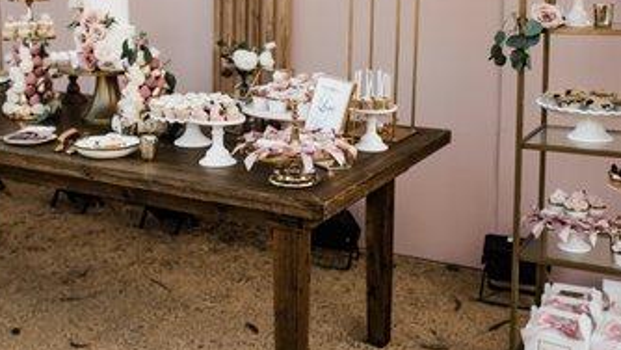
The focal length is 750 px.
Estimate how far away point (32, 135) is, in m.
3.104
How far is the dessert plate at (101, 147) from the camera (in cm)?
284.8
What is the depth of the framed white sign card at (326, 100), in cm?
289.8
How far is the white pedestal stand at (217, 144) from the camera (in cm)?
278.1
